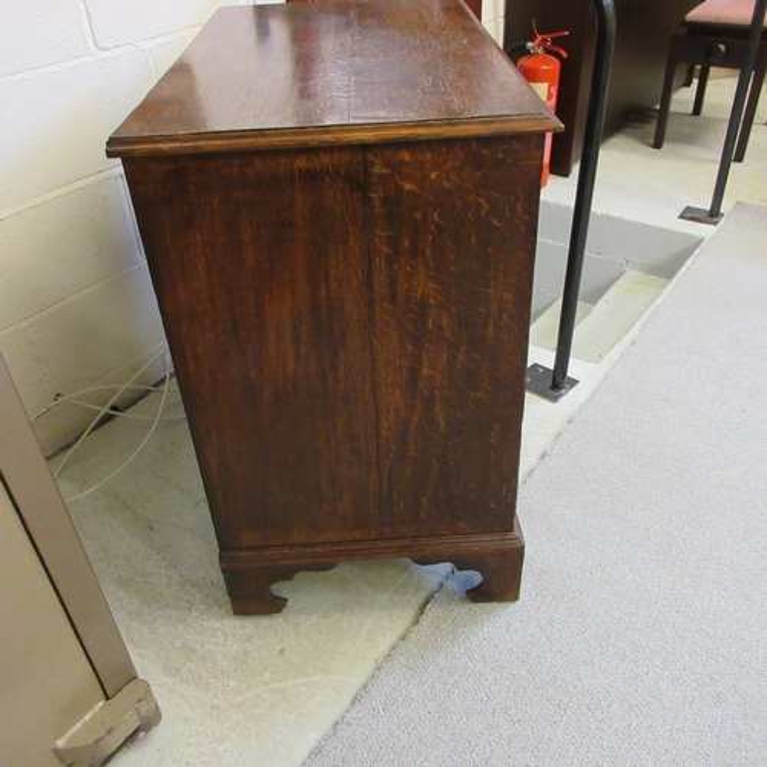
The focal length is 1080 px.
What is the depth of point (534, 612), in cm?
191.4
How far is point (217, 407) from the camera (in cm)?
171.0
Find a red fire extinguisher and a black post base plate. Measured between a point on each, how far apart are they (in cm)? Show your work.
Red fire extinguisher: at (543, 80), depth ≈ 304.5 cm
Black post base plate: at (545, 384), depth ≈ 237.7 cm
Gap in the image plane ≈ 85.8 cm
Depth gap = 304.5 − 237.7 = 66.8 cm
Straight-line distance = √(gap in the image plane² + depth gap²) = √(85.8² + 66.8²) = 108.7 cm
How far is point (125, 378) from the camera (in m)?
2.39
